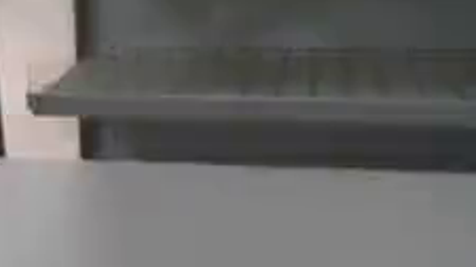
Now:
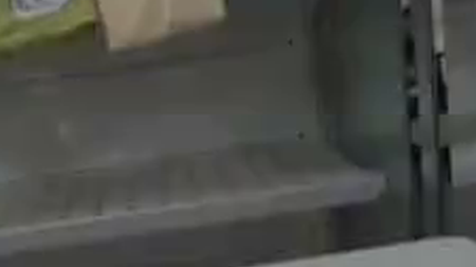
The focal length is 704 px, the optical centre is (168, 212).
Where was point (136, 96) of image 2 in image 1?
out of view
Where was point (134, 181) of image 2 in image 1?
[317, 68]
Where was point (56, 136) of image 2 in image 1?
[242, 9]
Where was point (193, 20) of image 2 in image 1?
out of view
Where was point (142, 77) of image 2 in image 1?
out of view
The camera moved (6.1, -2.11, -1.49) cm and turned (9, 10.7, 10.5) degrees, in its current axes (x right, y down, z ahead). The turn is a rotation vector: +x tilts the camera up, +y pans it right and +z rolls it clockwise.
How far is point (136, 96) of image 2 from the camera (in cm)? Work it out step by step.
Same point in image 1: out of view, so can't triangulate
Estimated depth ≈ 149.1 cm
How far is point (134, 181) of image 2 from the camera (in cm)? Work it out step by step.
Same point in image 1: (317, 68)
Lens distortion: small
Without the rotation = (317, 68) rotated by (-9, -10.7, -10.5) degrees = (165, 170)
Shift in x = 165 − 134 = 31 px
Pixels from centre = 165 − 168 = -3 px
Depth = (focal length × move right − pixels from centre × move ahead) ÷ shift = (704 × 6.1 − (-3) × (-1.49)) ÷ 31 = (4294.4 − 4.47) ÷ 31 = 4289.93 ÷ 31 = 138.4 cm
